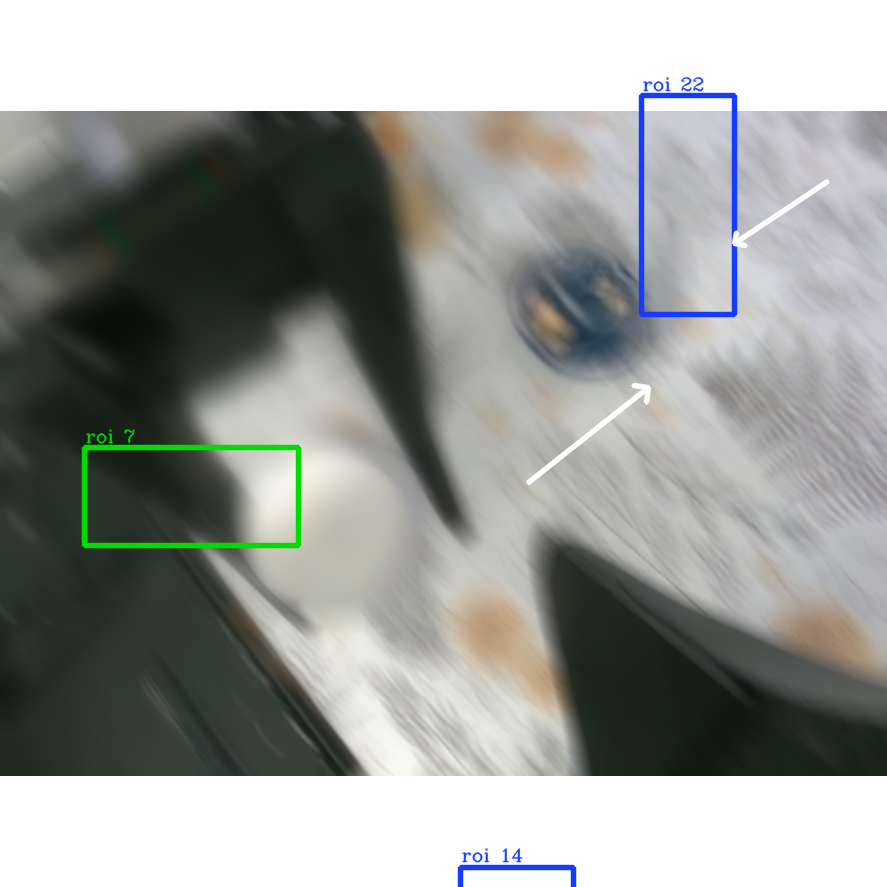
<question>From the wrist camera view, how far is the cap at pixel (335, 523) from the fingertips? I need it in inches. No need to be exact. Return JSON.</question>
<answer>{"result_in": 1}</answer>
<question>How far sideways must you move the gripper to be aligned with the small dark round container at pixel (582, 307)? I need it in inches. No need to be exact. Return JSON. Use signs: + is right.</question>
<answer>{"right_in": 5}</answer>
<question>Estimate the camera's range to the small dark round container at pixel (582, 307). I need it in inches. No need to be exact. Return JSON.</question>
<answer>{"result_in": 18}</answer>
